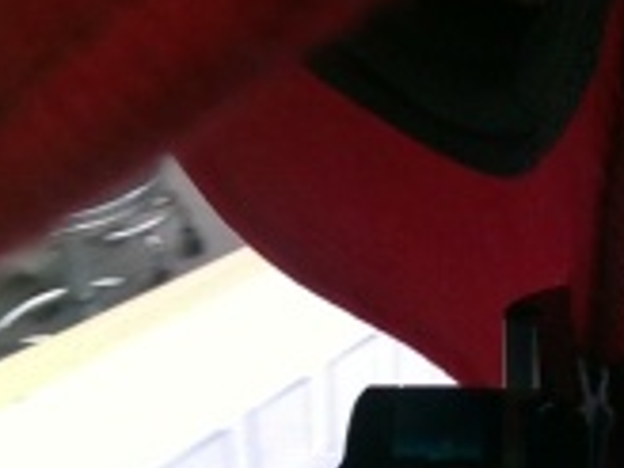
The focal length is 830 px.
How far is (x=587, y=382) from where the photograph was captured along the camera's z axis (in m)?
0.086

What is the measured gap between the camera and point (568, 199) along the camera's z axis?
0.318 ft

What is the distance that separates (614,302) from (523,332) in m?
0.011

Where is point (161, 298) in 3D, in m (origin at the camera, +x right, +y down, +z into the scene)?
(-0.090, 0.042, 0.553)

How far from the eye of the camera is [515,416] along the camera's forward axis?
79mm

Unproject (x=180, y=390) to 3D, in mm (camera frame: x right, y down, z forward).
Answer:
(-63, 79, 434)

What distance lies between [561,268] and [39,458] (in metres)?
0.337

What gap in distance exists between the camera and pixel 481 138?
9.2cm

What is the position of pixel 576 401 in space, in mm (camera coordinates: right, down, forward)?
(26, 17, 79)

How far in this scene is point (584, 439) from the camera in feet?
0.251

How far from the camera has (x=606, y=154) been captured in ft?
0.283

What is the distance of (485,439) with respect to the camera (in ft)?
0.258

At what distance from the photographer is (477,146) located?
0.093m

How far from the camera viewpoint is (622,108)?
0.084 metres
